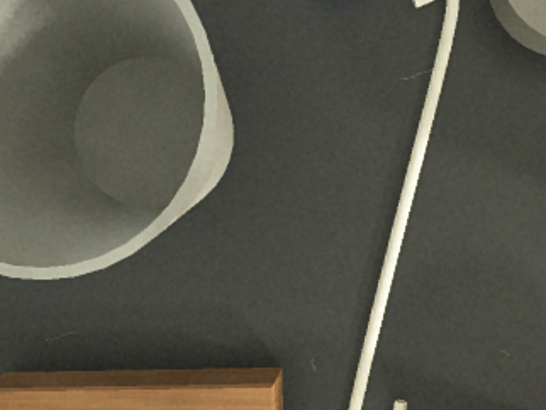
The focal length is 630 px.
distance from camera to pixel [44, 100]? Measure in mm. Reply in plain English.
=> Looks like 229 millimetres.
Checking: how far is the cup @ [53, 97] from pixel [228, 19]? Measure in mm. Reply in plain English.
=> approx 69 millimetres
What's the distance from my viewpoint to the cup @ [53, 97]? Measure in mm. Reply in plain English.
=> Its depth is about 232 millimetres.
